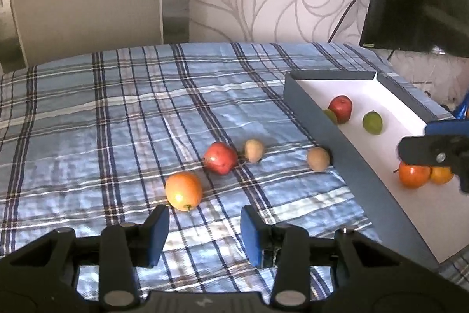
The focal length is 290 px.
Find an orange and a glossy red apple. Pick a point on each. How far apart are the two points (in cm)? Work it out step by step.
Orange: at (183, 187), depth: about 23.8 cm
Glossy red apple: at (220, 158), depth: about 26.7 cm
Difference in the image plane: about 3.9 cm
Depth difference = 26.7 - 23.8 = 2.9 cm
Distance = sqrt(difference in the image plane^2 + depth difference^2) = sqrt(3.9^2 + 2.9^2) = 4.9 cm
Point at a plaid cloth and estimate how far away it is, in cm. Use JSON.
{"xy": [77, 143], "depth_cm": 31.0}
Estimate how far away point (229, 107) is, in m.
0.371
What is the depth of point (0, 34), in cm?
42.3
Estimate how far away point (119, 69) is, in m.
0.412
